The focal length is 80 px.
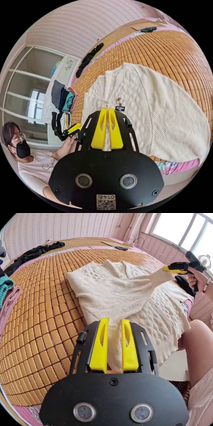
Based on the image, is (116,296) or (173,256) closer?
(116,296)

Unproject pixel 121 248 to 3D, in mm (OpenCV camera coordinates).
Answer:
(193, -1106, 960)

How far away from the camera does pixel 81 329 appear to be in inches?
10.95

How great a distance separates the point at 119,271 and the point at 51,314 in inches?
20.19

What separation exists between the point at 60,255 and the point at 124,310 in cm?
91.3

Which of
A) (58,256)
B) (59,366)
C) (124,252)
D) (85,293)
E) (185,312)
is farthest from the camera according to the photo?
(124,252)

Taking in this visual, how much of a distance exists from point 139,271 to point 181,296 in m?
0.486

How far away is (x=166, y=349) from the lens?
0.272 meters

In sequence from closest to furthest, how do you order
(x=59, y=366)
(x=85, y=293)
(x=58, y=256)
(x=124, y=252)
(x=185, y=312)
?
(x=59, y=366), (x=85, y=293), (x=185, y=312), (x=58, y=256), (x=124, y=252)

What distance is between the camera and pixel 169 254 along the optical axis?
1.228 metres

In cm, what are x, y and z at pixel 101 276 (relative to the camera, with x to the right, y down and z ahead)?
(-3.6, -25.9, 45.3)

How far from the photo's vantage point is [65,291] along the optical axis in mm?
362

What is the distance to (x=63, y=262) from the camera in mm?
524

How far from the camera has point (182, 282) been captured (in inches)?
24.67

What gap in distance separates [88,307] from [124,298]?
0.529 ft

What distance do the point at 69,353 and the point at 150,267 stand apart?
1045 mm

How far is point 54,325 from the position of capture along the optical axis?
267 millimetres

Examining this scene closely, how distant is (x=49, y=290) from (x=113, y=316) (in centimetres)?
36.3

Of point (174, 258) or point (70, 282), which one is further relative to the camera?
point (174, 258)

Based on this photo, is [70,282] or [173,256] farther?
[173,256]

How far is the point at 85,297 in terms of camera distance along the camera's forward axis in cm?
31.1

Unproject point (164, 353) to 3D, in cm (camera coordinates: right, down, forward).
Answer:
(23.6, 14.3, 26.4)

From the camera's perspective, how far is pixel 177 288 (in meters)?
0.610
